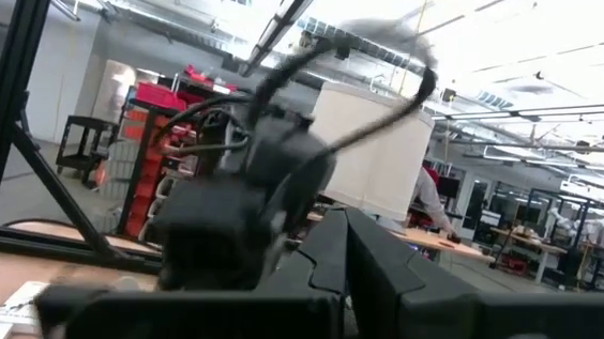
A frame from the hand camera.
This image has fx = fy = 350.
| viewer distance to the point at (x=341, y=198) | 0.59 m |
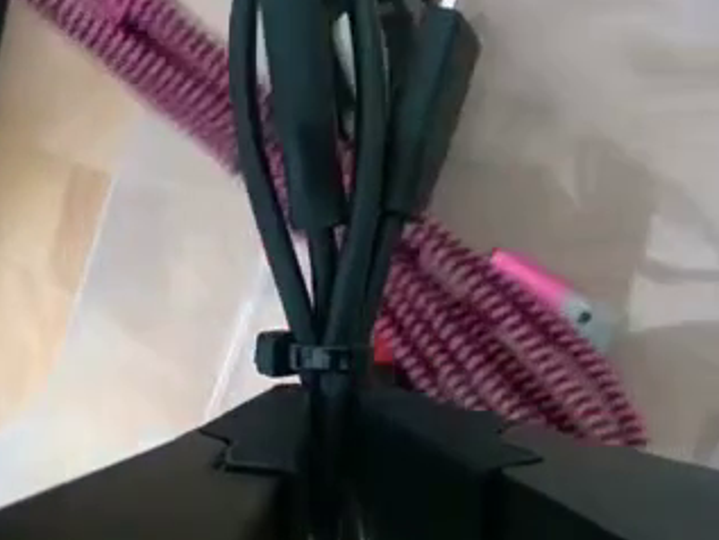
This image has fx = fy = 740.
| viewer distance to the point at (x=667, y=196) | 0.15 m |
